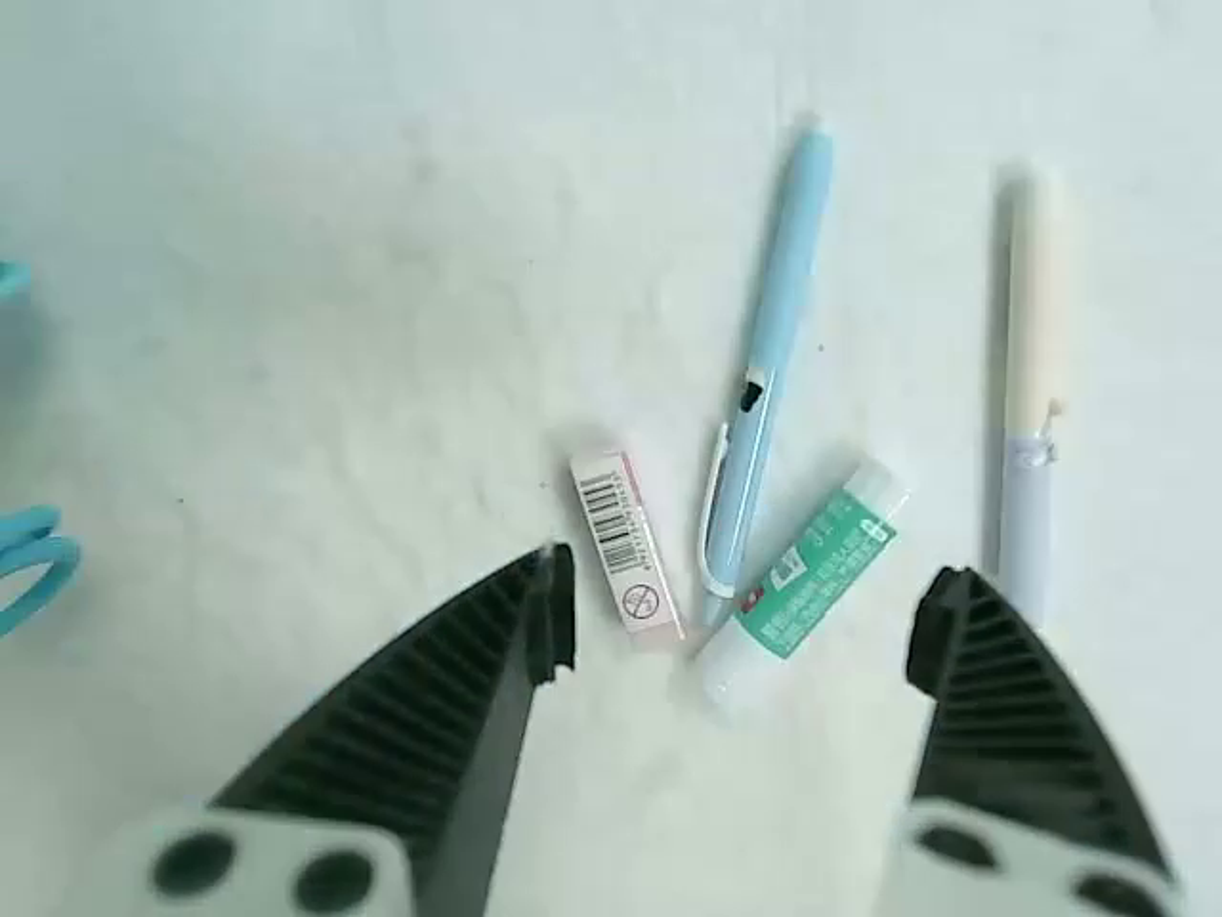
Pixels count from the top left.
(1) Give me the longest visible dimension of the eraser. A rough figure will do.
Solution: That's around 6 centimeters.
